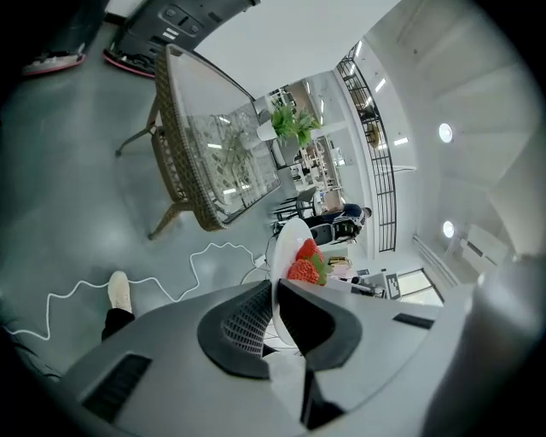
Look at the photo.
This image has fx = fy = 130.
What's the depth to the spot at pixel (205, 276) in cm? No need to be exact.
Answer: 84
What's the as-the-crow-flies distance from the spot at pixel (314, 276) to the spot at pixel (205, 276) in cm? No need to be exact.
Answer: 97
Of the two, the spot at pixel (160, 234) and the spot at pixel (212, 111), which one is farther back?
Answer: spot at pixel (160, 234)
The spot at pixel (241, 167) closer than the spot at pixel (314, 276)?
Answer: no
Of the two, the spot at pixel (302, 259) and the spot at pixel (200, 267), which one is farther back?
Answer: spot at pixel (200, 267)
Please determine how far apart the spot at pixel (241, 167) and the spot at pixel (160, 234) are. Answer in cm. No need to be exact.
Answer: 65
How far from the spot at pixel (302, 259) is the spot at pixel (200, 267) in cm? No need to be exact.
Answer: 95
